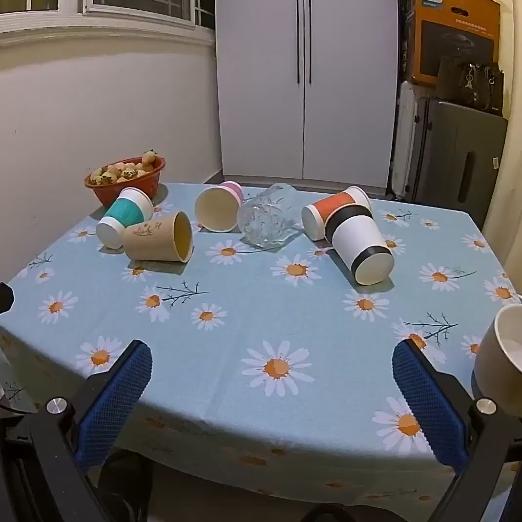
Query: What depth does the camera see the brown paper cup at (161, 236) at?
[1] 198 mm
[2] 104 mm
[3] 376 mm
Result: [3]
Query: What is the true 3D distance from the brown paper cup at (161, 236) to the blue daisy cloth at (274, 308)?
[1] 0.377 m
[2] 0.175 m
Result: [2]
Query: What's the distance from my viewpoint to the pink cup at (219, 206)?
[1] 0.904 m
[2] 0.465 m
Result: [2]
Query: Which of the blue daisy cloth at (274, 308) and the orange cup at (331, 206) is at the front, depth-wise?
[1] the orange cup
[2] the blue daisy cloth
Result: [2]
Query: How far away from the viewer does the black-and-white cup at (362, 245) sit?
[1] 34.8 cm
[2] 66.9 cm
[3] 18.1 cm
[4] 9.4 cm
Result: [1]
